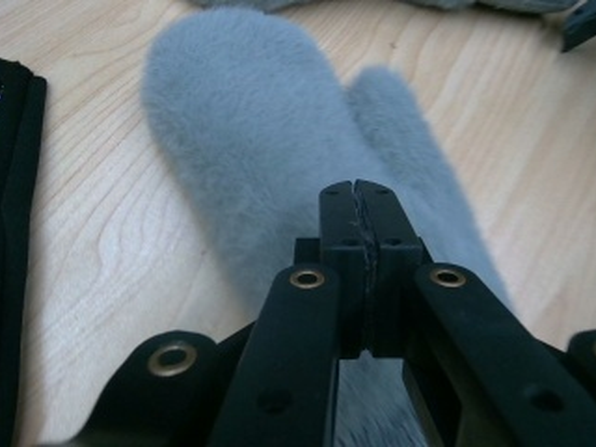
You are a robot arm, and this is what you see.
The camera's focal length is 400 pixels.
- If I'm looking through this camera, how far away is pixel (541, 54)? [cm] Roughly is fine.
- 22 centimeters
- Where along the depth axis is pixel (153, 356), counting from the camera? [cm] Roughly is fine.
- 6 centimeters
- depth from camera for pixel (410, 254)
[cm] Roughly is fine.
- 8 centimeters
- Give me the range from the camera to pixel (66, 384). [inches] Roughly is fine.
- 5 inches
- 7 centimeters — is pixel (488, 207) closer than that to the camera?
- nope
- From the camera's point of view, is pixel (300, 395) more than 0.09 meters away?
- nope
